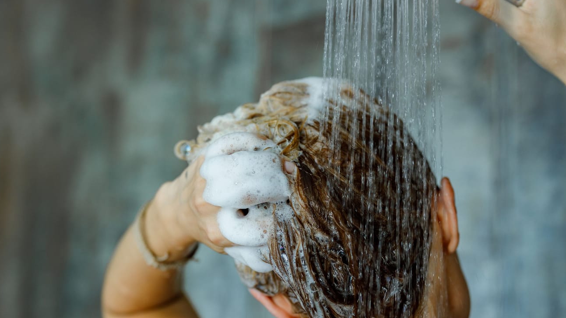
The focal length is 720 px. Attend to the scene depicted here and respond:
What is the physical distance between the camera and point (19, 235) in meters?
2.57

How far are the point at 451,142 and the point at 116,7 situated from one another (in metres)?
1.36

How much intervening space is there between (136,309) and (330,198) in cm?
54

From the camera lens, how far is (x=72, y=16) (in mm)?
2497

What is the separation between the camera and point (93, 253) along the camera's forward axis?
7.83ft

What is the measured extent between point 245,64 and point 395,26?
1314 millimetres

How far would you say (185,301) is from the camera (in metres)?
1.22

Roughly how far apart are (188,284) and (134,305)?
1067 millimetres

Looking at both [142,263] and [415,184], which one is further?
[142,263]

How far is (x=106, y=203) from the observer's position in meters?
2.39

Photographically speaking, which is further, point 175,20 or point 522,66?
point 175,20

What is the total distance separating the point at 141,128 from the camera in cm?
235

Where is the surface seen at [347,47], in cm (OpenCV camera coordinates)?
(8, -14, 92)

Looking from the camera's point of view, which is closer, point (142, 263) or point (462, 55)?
point (142, 263)

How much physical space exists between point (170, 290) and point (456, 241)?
0.51 metres

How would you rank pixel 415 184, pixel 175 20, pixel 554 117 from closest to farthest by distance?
pixel 415 184, pixel 554 117, pixel 175 20

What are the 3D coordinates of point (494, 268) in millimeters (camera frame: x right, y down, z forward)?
(416, 216, 1419)

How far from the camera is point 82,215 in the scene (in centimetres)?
243

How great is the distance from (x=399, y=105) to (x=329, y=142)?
14 centimetres

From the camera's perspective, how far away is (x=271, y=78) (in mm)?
2019

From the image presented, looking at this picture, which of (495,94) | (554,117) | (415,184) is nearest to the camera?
(415,184)

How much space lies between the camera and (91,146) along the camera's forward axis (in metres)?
2.43

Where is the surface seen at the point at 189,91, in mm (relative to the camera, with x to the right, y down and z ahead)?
(-296, -213, 2261)
